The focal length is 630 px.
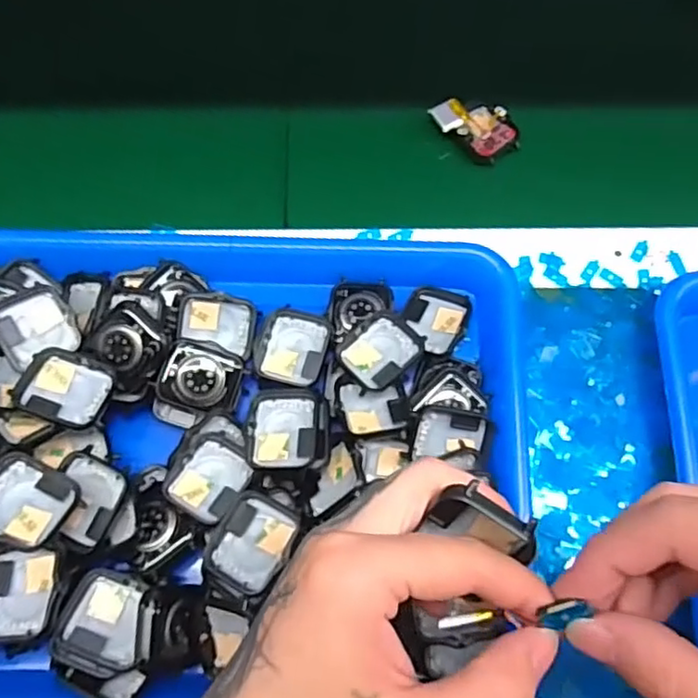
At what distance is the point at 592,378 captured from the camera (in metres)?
0.37

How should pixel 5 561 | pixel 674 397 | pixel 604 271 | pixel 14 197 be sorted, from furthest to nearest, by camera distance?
pixel 14 197 → pixel 604 271 → pixel 674 397 → pixel 5 561

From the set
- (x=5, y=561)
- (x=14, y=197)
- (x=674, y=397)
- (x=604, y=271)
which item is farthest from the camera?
(x=14, y=197)

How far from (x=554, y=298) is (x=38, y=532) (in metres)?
0.31

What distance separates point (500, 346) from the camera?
0.35 meters

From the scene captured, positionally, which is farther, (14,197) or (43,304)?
(14,197)

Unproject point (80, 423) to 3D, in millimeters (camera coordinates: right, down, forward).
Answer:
(-134, 37, 321)

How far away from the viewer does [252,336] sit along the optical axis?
0.37 metres

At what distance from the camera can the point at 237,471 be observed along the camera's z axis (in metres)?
0.34

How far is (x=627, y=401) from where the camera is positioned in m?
0.36

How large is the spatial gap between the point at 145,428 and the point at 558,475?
22.9cm

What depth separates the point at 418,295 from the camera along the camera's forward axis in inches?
14.73

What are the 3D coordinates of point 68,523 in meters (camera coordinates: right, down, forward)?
(-0.137, 0.085, 0.314)

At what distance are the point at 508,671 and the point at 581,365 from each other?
22.1 cm

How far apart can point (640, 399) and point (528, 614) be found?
0.21 metres

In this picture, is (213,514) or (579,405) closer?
(213,514)

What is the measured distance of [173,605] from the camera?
0.30m

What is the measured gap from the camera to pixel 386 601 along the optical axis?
183 millimetres

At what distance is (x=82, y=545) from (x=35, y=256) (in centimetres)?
16.9

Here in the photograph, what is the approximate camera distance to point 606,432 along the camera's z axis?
14.05 inches

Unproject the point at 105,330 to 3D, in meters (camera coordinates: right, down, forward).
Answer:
(-0.128, -0.010, 0.335)

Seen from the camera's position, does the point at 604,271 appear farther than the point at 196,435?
Yes

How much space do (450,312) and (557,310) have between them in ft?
0.22
